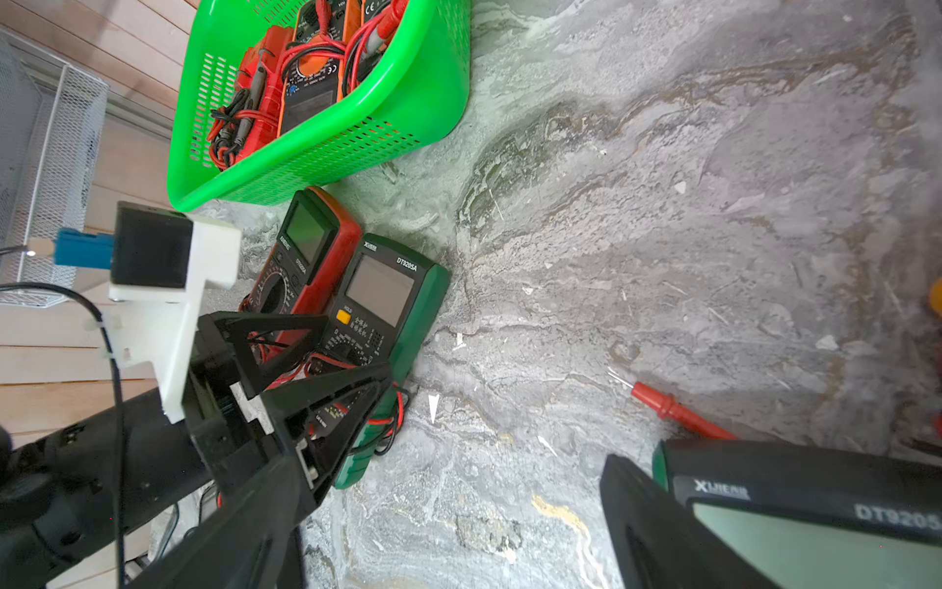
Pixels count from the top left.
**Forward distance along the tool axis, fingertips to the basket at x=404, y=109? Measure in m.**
approx. 0.182 metres

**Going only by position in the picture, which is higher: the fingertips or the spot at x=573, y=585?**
the fingertips

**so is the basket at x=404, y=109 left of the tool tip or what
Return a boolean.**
true

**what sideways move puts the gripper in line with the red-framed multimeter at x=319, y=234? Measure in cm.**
left by 12.4 centimetres

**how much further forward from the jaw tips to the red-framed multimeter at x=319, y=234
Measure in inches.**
approx. 9.0 inches

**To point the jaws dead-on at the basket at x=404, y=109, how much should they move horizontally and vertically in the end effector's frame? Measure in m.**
left by 0.034 metres, up by 0.091 metres

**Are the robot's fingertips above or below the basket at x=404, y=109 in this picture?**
below

